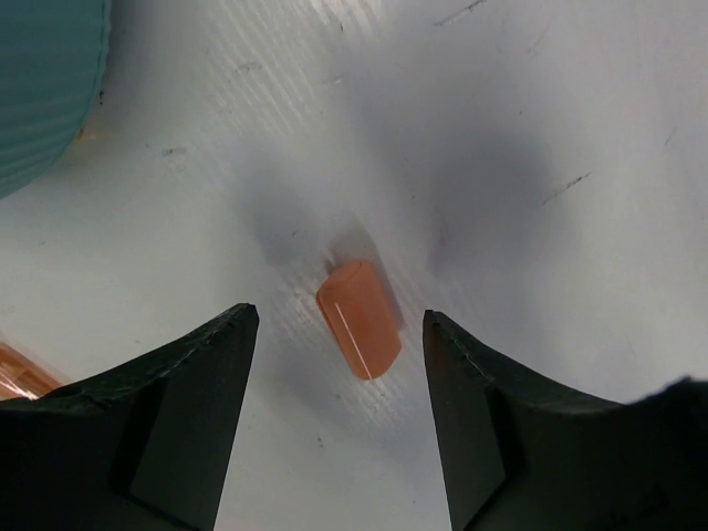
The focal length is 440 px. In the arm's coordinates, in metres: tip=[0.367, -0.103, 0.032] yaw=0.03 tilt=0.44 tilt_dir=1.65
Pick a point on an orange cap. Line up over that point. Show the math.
Orange cap: at (360, 319)
Spot straight below the gripper: (337, 313)
Offset right in the image ≈ 0.008 m
Offset up in the image ≈ -0.003 m
Image right, in the arm's axes = (cos(yaw), sin(yaw)) = (cos(0.03), sin(0.03)) = (1.000, 0.030)
Image up, in the arm's axes = (-sin(yaw), cos(yaw)) = (-0.030, 1.000)
Move = offset right × image right + offset up × image up = 0.008 × (1.000, 0.030) + (-0.003) × (-0.030, 1.000) = (0.008, -0.003) m
Goal = tip + move = (0.367, -0.103) + (0.008, -0.003) = (0.375, -0.106) m
Distance to move = √(0.008² + (-0.003)²) = 0.009 m
Already lined up (within 0.02 m)? 0.009 < 0.02, so yes
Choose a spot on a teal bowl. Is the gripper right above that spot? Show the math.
Teal bowl: at (44, 89)
Spot straight below the gripper: (337, 313)
Offset right in the image ≈ -0.065 m
Offset up in the image ≈ 0.075 m
Image right, in the arm's axes = (cos(yaw), sin(yaw)) = (cos(0.03), sin(0.03)) = (1.000, 0.030)
Image up, in the arm's axes = (-sin(yaw), cos(yaw)) = (-0.030, 1.000)
Move = offset right × image right + offset up × image up = -0.065 × (1.000, 0.030) + 0.075 × (-0.030, 1.000) = (-0.067, 0.073) m
Goal = tip + move = (0.367, -0.103) + (-0.067, 0.073) = (0.300, -0.030) m
Distance to move = √((-0.067)² + 0.073²) = 0.099 m
Lined up (within 0.02 m)? 0.099 ≥ 0.02, so no
